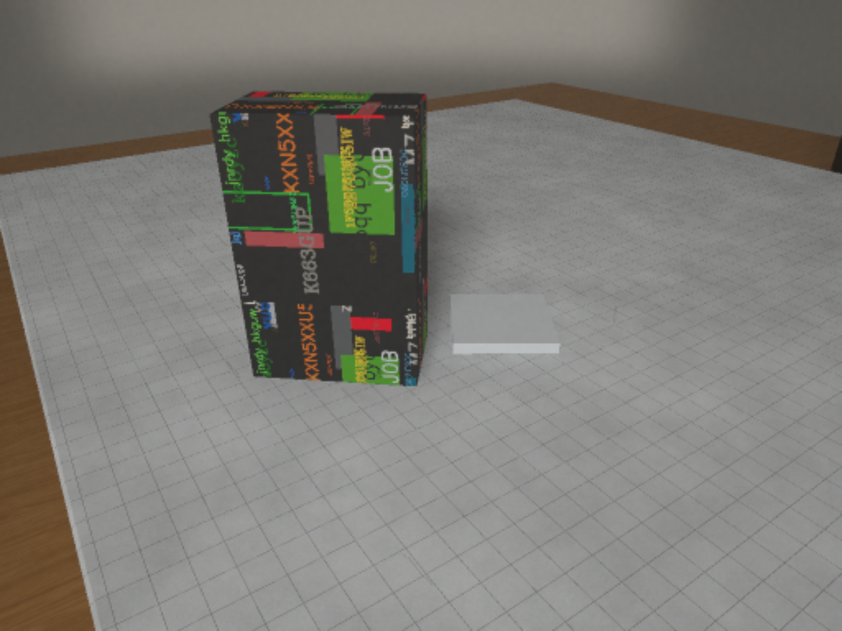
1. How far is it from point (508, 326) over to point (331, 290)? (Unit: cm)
12.6 cm.
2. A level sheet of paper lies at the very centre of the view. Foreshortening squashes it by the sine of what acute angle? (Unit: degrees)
29 degrees.
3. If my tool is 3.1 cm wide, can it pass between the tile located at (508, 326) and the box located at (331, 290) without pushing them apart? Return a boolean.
False
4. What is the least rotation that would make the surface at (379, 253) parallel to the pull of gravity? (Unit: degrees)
0 degrees.
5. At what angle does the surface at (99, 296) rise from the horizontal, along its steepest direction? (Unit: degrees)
0 degrees.
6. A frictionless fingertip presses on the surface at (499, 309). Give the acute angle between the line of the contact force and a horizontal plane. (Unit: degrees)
90 degrees.
